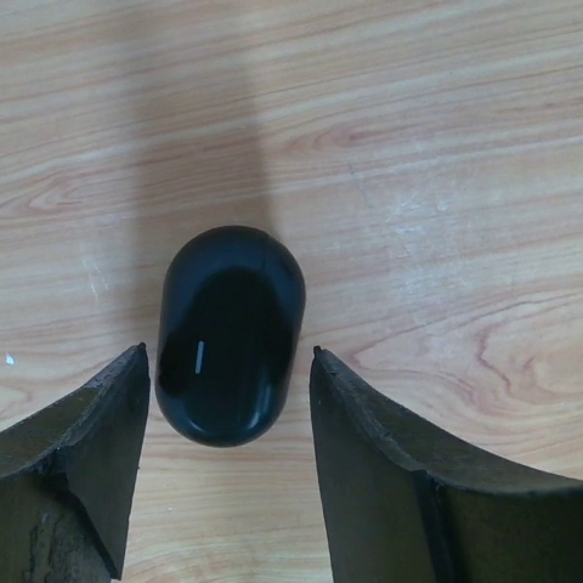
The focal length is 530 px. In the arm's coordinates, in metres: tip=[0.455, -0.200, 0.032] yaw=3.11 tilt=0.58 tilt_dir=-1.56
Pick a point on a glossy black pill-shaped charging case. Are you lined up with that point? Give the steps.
Glossy black pill-shaped charging case: at (230, 334)
Where the gripper would land: (229, 357)
Gap right in the image ~ 0.001 m
Gap up in the image ~ 0.010 m
Image right, in the arm's axes = (cos(yaw), sin(yaw)) = (cos(3.11), sin(3.11)) = (-1.000, 0.032)
Image up, in the arm's axes = (-sin(yaw), cos(yaw)) = (-0.032, -1.000)
Move = gap right * image right + gap up * image up = 0.001 * (-1.000, 0.032) + 0.010 * (-0.032, -1.000) = (-0.001, -0.010) m
Goal = tip + move = (0.455, -0.200) + (-0.001, -0.010) = (0.454, -0.210) m
Length of the move = sqrt((-0.001)**2 + (-0.010)**2) = 0.010 m
Lined up (within 0.02 m)? 0.010 < 0.02, so yes
